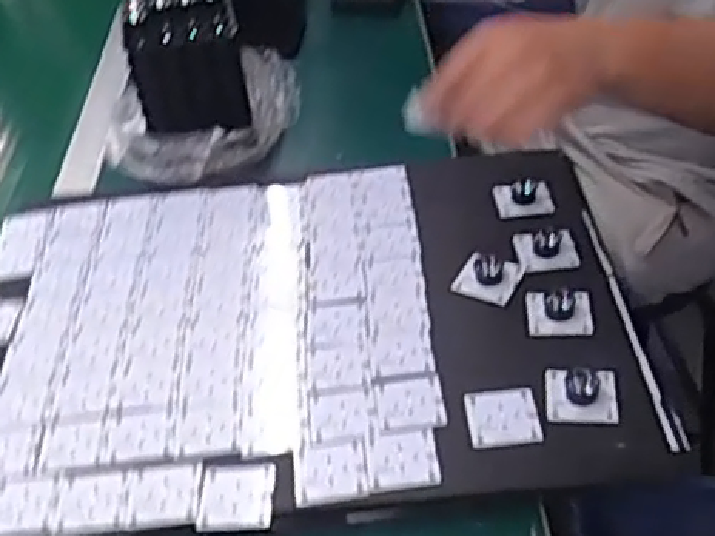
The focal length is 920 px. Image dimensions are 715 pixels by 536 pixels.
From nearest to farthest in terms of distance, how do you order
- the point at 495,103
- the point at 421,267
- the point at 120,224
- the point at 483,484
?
the point at 483,484, the point at 495,103, the point at 421,267, the point at 120,224

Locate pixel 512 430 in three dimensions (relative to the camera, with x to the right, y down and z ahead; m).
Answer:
(0.098, 0.103, 0.580)

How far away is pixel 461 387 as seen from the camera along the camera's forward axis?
0.610 m

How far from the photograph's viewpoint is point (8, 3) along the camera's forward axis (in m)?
2.388

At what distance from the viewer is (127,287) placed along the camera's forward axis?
0.723m

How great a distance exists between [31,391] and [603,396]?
39.1cm

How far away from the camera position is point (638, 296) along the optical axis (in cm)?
109.6

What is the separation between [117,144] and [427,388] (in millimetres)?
471

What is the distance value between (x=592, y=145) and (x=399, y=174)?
15.50 inches

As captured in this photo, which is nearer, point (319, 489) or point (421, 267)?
point (319, 489)

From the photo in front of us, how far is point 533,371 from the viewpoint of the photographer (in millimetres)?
612

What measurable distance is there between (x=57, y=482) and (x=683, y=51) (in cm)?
53.6

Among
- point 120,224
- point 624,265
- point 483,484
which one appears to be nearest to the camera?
point 483,484

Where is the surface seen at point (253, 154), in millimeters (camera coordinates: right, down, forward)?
(-100, -109, 884)

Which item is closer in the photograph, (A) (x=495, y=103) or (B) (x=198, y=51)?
(A) (x=495, y=103)

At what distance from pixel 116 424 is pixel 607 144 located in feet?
2.311

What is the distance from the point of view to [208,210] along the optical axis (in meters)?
0.801

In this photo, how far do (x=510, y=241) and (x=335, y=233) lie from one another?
0.144m

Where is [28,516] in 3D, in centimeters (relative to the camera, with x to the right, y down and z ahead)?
(-20.1, 15.2, 56.7)

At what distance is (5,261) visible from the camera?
76.7 centimetres

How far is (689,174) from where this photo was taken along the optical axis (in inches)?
40.74

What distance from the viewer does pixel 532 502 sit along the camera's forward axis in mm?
552

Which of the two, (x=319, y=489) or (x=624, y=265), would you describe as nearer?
(x=319, y=489)
